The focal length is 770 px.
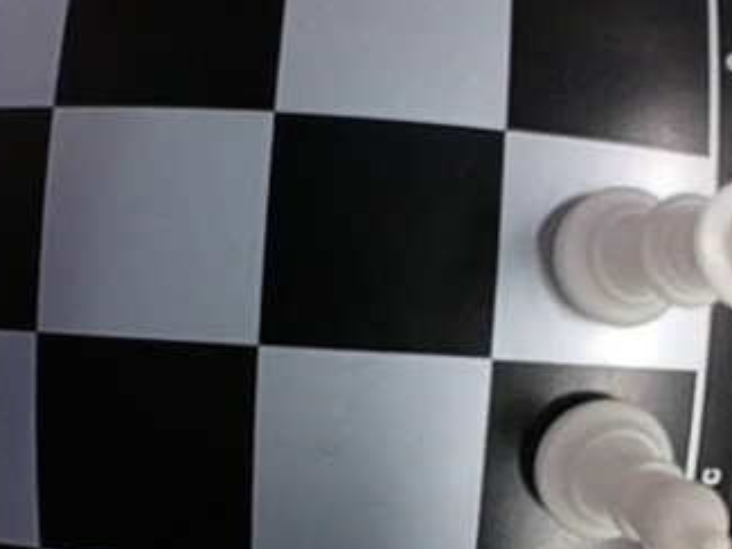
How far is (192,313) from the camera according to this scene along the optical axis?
10.1 centimetres

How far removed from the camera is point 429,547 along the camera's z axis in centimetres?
10.2

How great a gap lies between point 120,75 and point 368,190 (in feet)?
0.12

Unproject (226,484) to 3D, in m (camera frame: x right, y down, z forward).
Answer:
(-0.019, 0.028, 0.101)

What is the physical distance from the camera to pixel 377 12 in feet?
0.34

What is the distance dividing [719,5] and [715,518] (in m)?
0.08

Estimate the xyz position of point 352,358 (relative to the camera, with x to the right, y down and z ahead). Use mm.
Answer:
(-2, 11, 102)

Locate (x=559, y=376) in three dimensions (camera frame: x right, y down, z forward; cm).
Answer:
(2.7, 1.4, 10.3)

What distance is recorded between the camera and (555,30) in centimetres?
10.4

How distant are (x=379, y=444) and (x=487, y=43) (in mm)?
57

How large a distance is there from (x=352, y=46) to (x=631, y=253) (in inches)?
1.82

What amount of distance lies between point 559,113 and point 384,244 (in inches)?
1.21

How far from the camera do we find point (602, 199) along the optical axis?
0.10m

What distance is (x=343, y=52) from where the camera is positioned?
0.337 ft

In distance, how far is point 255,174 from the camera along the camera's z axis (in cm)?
10.2

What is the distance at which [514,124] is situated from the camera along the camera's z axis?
0.339 feet

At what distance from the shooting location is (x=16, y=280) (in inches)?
3.94
